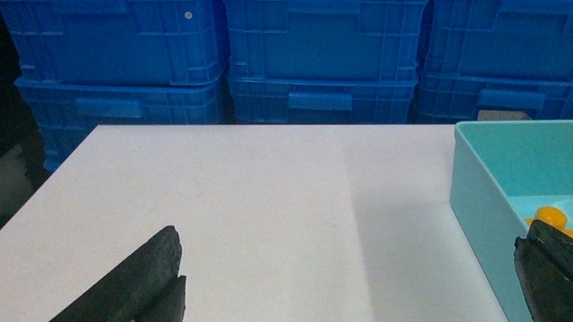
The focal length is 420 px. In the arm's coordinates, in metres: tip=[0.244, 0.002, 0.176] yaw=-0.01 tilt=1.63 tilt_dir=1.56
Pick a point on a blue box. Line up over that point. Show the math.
Blue box: pixel (483, 190)
Going straight down, the gripper lands: below the picture
Offset right in the picture ≈ 0.142 m
Offset up in the picture ≈ 0.236 m
Picture right, in the arm's axes = (cos(yaw), sin(yaw)) = (cos(-0.01), sin(-0.01)) = (1.000, -0.010)
Picture up, in the arm's axes = (-sin(yaw), cos(yaw)) = (0.010, 1.000)
Move = offset right × picture right + offset up × picture up = 0.142 × (1.000, -0.010) + 0.236 × (0.010, 1.000) = (0.144, 0.235) m
New position = tip + move = (0.244, 0.002) + (0.144, 0.235) = (0.388, 0.237) m
Length of the move = √(0.144² + 0.235²) = 0.276 m
Lined up to begin with (within 0.02 m)? 0.276 ≥ 0.02, so no
